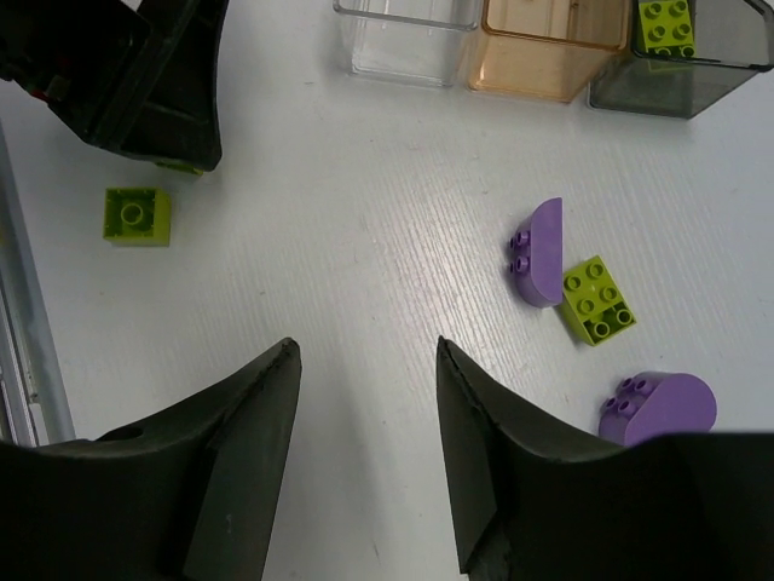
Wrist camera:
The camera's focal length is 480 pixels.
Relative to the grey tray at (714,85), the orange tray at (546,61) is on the left in the image.
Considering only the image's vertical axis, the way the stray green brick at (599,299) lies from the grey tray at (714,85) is down.
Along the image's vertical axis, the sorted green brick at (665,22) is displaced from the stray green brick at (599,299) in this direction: up.
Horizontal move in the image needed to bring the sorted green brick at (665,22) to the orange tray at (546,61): left.
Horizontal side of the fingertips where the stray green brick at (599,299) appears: right
